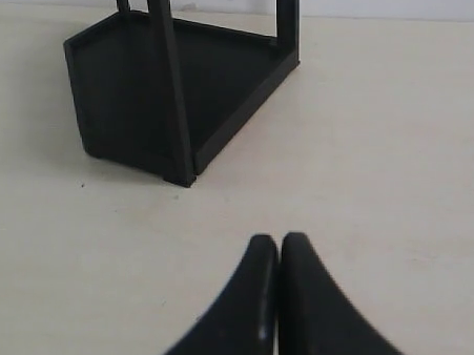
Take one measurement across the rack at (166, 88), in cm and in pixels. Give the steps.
Actual span ≈ 24.6 cm
Opposite edges: (65, 44), (297, 44)
Span in pixels = 297 - 65 = 232 px
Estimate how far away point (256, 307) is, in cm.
8.4
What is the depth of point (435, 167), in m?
0.417
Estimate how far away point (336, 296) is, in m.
0.088
